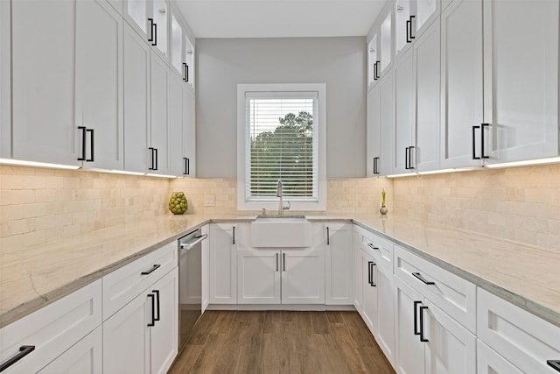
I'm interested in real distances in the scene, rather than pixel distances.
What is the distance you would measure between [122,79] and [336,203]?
8.27ft

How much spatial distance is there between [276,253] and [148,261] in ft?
5.56

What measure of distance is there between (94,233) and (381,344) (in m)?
2.09

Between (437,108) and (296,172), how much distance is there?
203cm

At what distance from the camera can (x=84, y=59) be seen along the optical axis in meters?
1.76

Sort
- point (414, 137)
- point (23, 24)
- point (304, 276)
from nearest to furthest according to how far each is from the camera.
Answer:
point (23, 24) → point (414, 137) → point (304, 276)

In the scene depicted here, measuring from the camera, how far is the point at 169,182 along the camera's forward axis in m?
3.95

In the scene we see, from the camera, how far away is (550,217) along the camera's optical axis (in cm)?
170

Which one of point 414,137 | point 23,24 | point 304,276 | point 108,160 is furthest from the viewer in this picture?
point 304,276

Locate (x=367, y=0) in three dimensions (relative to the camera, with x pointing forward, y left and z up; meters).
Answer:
(3.20, -0.79, 1.66)

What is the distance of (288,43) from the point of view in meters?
3.96

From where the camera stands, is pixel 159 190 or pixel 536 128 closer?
pixel 536 128

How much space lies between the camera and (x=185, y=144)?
3586mm

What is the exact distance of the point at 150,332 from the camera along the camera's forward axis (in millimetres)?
1959

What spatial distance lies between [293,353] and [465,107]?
2.01 meters

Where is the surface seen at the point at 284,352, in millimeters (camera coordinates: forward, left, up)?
(2656, -36, -1226)

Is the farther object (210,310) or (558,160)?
(210,310)

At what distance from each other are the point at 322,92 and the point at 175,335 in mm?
2819

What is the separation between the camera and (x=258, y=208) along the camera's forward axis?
396cm

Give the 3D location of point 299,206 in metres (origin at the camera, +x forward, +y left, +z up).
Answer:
(3.97, -0.22, -0.21)

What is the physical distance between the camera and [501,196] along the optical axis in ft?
6.78

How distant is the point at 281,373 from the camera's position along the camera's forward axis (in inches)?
93.0
